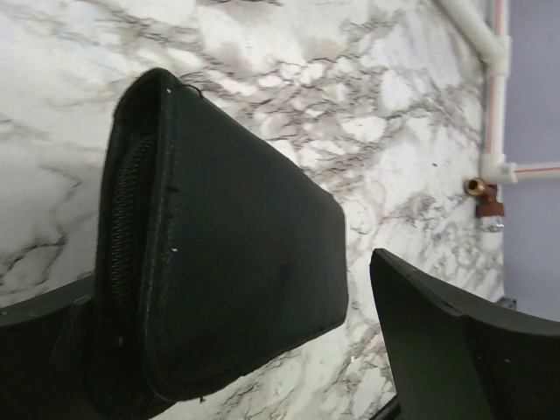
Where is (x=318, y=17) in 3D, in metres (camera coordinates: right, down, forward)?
(0.030, -0.164, 0.283)

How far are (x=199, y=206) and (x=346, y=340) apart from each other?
0.261 m

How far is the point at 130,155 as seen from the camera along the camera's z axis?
0.086 meters

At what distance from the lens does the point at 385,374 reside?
1.190 ft

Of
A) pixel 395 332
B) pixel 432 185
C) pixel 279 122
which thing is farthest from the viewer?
pixel 432 185

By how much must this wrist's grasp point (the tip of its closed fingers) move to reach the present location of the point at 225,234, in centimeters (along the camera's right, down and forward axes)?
(-1.2, -1.2, -3.8)

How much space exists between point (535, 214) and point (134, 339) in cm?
75.0

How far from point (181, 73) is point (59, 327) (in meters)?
0.166

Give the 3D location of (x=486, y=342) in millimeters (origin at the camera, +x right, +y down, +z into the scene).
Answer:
(39, 24, 64)

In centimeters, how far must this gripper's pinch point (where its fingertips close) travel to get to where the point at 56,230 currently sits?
10.1

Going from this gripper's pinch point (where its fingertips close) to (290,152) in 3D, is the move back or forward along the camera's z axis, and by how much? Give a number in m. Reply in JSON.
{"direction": "forward", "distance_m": 0.113}

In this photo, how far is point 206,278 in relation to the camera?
10.0 cm

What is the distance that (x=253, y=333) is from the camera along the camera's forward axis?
4.96 inches

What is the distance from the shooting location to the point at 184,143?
9.2cm

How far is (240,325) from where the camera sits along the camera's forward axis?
0.384ft

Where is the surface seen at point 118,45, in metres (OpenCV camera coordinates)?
(-0.086, -0.088, 0.177)

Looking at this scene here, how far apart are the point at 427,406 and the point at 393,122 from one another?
0.325 meters

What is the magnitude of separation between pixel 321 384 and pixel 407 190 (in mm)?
227

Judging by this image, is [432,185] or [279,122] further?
[432,185]

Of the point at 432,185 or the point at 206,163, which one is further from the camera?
the point at 432,185

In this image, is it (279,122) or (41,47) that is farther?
(279,122)

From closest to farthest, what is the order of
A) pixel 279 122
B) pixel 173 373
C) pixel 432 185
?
pixel 173 373 < pixel 279 122 < pixel 432 185

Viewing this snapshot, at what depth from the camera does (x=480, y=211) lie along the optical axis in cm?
53.5

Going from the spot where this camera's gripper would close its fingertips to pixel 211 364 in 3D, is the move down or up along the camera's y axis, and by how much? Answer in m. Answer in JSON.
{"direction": "down", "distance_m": 0.025}

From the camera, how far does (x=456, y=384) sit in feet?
0.248

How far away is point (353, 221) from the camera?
32.1 cm

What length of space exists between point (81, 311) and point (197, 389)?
0.037 m
